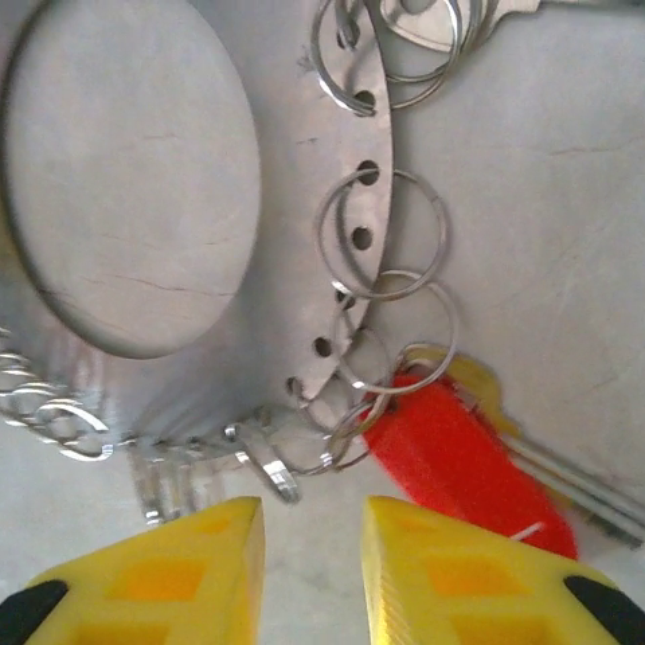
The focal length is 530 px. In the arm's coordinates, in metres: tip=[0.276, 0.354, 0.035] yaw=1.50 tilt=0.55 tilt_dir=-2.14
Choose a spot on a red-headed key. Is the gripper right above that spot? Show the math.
Red-headed key: at (457, 464)
Where the gripper would land: (360, 470)
Error right in the image ≈ 0.021 m
Error up in the image ≈ 0.007 m
Image right, in the arm's axes = (cos(yaw), sin(yaw)) = (cos(1.50), sin(1.50)) = (0.071, 0.997)
Image up, in the arm's axes = (-sin(yaw), cos(yaw)) = (-0.997, 0.071)
Move = error right × image right + error up × image up = 0.021 × (0.071, 0.997) + 0.007 × (-0.997, 0.071) = (-0.005, 0.021) m
New position = tip + move = (0.276, 0.354) + (-0.005, 0.021) = (0.271, 0.375) m
Distance to move = √((-0.005)² + 0.021²) = 0.022 m
Lined up (within 0.02 m)? 0.022 ≥ 0.02, so no
